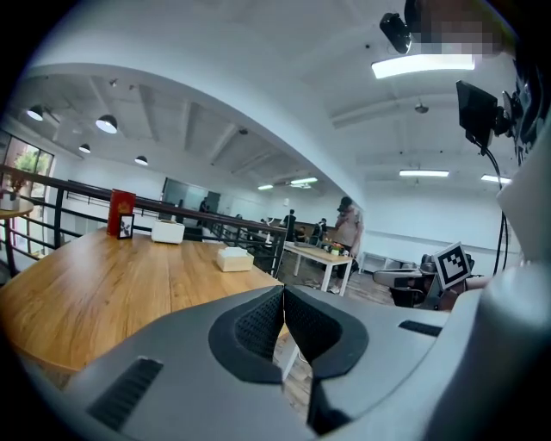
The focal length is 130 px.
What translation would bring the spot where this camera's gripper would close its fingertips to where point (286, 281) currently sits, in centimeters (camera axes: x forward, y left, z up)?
(226.5, -12.4, -111.1)

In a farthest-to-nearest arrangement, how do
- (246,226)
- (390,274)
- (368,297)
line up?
1. (368,297)
2. (246,226)
3. (390,274)

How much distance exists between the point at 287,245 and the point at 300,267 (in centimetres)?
157.3

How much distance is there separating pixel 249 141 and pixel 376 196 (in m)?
4.808

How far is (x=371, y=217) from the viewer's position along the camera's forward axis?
4053 millimetres

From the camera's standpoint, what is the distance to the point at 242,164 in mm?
5424

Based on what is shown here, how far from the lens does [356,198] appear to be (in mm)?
3503

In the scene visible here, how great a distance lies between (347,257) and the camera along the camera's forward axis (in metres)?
1.964

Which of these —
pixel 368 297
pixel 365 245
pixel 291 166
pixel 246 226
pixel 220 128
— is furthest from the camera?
pixel 291 166

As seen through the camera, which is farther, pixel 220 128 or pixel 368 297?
pixel 220 128

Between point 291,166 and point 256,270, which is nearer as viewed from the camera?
point 256,270

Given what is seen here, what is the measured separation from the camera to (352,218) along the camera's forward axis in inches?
83.77

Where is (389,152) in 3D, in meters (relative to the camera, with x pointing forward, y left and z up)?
(2.634, -2.940, 1.838)

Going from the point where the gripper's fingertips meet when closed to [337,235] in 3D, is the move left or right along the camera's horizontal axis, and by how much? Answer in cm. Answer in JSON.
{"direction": "right", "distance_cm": 105.9}

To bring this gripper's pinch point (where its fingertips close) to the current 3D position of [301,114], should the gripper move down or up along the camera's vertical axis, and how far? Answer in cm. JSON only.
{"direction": "up", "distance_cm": 183.1}

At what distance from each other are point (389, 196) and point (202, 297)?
539.7 cm

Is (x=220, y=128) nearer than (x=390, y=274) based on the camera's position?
No

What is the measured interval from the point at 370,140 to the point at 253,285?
3.892 meters

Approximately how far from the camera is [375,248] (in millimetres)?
3802

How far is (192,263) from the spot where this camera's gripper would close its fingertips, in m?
0.663

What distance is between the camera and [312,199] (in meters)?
5.579

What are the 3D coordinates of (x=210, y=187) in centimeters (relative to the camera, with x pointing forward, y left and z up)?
(561.8, 322.6, 156.7)

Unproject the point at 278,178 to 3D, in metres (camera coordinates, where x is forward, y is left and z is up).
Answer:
(5.613, 0.037, 1.858)

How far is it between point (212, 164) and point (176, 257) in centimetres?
620.7

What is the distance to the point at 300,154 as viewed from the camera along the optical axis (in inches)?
73.13

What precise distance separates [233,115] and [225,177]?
517.7cm

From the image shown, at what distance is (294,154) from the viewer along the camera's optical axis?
6.192 feet
